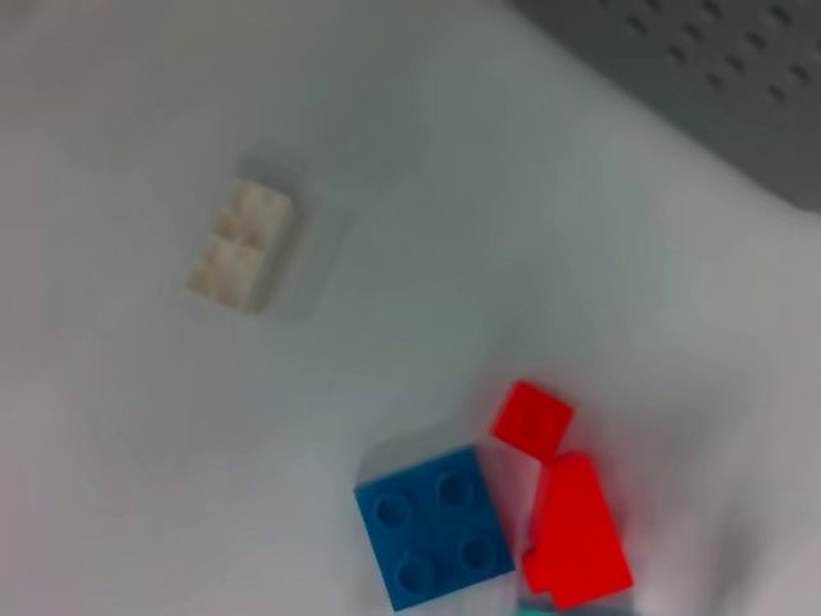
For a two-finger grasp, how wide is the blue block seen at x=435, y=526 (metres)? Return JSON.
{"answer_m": 0.030}
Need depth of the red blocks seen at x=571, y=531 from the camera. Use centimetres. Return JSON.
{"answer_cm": 18.2}
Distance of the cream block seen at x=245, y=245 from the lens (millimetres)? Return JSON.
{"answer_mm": 192}
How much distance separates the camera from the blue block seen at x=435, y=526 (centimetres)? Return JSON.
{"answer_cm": 18.5}
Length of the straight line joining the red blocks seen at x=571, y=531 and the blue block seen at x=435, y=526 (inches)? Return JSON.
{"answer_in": 1.2}
